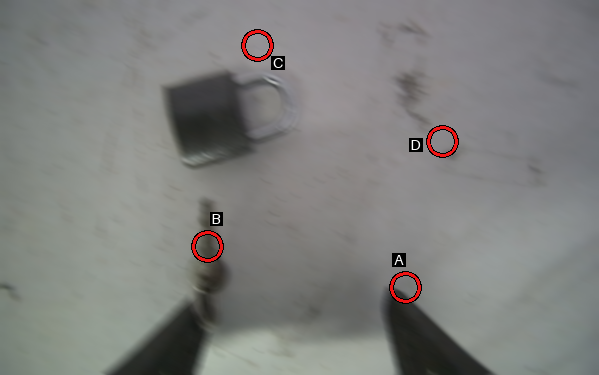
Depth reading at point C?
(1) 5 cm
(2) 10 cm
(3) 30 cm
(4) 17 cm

2

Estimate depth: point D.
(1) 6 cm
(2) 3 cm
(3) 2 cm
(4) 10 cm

4

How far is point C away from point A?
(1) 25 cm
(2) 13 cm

2

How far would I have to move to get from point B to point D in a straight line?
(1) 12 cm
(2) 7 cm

1

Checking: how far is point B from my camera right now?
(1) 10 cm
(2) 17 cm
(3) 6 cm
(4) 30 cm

1

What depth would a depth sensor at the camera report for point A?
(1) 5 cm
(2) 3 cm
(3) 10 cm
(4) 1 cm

3

